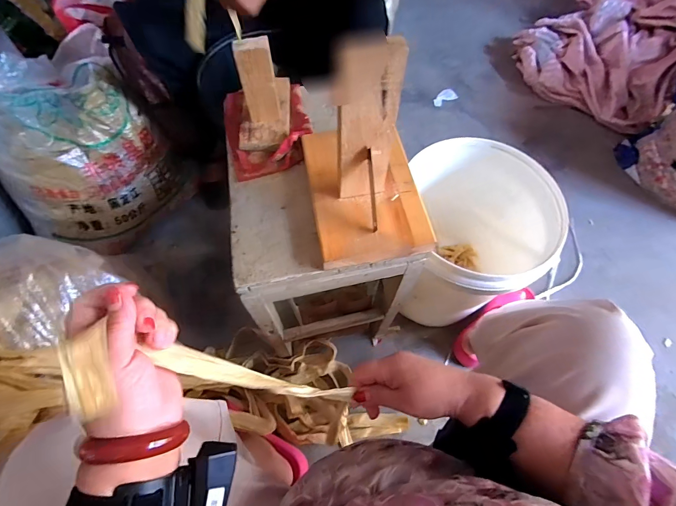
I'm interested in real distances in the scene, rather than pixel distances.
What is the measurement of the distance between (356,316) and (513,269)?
355 millimetres

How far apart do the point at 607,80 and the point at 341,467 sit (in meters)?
1.46

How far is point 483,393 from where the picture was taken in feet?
1.11

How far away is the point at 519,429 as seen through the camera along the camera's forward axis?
1.042 ft

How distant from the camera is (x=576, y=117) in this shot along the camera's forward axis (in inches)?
46.81

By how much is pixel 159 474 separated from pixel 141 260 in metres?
0.67

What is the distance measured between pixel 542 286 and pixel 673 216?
0.49 meters

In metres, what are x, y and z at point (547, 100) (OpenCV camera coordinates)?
(0.722, -0.526, 1.214)

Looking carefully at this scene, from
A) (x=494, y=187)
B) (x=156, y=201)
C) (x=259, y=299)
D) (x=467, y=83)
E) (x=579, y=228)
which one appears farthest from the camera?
(x=467, y=83)

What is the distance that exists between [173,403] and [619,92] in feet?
5.08

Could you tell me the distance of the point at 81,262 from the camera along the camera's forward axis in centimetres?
57.1

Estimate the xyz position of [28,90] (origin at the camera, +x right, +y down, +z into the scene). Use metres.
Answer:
(-0.670, -0.351, 0.763)

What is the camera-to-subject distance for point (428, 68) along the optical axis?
1346 mm

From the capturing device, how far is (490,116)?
1158 millimetres

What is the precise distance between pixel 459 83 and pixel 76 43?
1.16m

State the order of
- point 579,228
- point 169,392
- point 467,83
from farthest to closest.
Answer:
point 467,83 → point 579,228 → point 169,392

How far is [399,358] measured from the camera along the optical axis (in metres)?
0.38

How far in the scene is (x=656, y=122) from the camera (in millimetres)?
1171

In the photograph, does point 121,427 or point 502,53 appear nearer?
point 121,427

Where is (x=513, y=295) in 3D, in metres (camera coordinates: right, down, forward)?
(0.431, 0.105, 0.867)

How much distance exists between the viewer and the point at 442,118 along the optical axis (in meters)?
1.21

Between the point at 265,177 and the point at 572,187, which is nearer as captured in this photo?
the point at 265,177

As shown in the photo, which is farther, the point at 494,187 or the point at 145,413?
the point at 494,187
